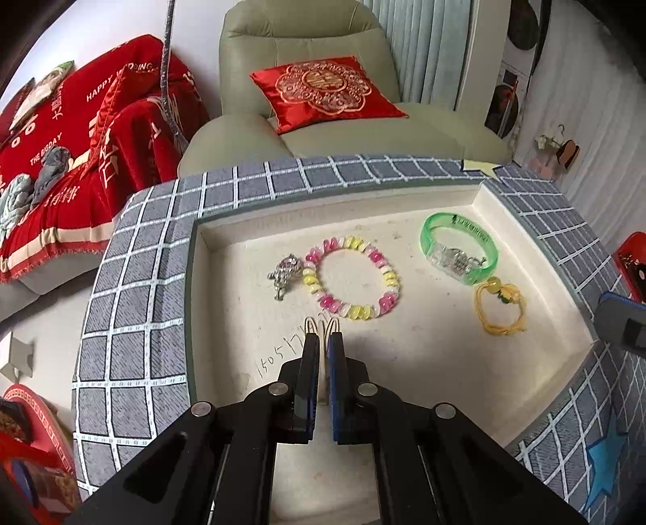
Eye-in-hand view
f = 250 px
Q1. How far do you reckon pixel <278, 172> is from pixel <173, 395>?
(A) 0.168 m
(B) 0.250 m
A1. (B) 0.250 m

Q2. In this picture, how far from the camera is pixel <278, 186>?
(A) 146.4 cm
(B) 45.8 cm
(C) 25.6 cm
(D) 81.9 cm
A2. (C) 25.6 cm

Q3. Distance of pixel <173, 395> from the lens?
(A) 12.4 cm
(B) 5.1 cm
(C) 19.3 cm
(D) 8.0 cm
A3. (A) 12.4 cm

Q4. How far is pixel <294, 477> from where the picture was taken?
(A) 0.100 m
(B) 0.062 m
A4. (A) 0.100 m

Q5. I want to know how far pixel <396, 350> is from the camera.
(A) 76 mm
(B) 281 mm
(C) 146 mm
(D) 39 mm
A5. (C) 146 mm

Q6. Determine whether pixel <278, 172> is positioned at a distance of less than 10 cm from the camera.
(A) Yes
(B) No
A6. (B) No

